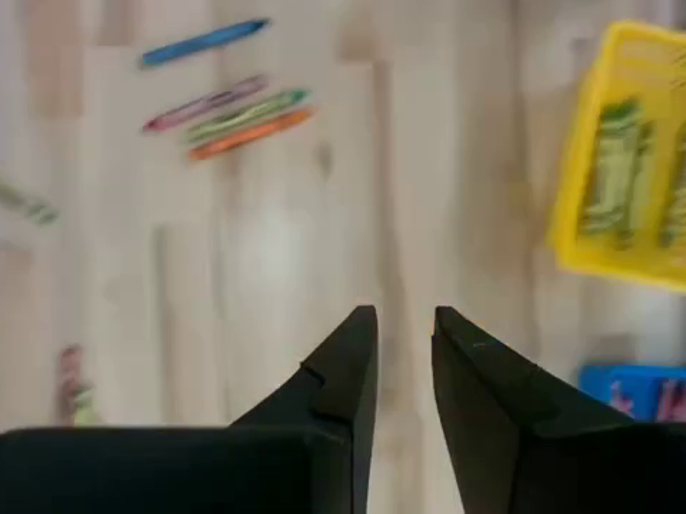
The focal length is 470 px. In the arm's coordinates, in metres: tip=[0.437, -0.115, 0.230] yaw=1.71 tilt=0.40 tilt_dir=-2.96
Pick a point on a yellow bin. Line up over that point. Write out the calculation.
Yellow bin: pixel (680, 106)
Going straight down, the gripper lands at: (389, 291)
Offset right in the image ≈ 0.209 m
Offset up in the image ≈ 0.134 m
Image right, in the arm's axes = (cos(yaw), sin(yaw)) = (cos(1.71), sin(1.71)) = (-0.139, 0.990)
Image up, in the arm's axes = (-sin(yaw), cos(yaw)) = (-0.990, -0.139)
Move = offset right × image right + offset up × image up = 0.209 × (-0.139, 0.990) + 0.134 × (-0.990, -0.139) = (-0.162, 0.188) m
Goal = tip + move = (0.437, -0.115) + (-0.162, 0.188) = (0.275, 0.073) m
Length of the move = √((-0.162)² + 0.188²) = 0.248 m
Lined up already (within 0.02 m)? 0.248 ≥ 0.02, so no
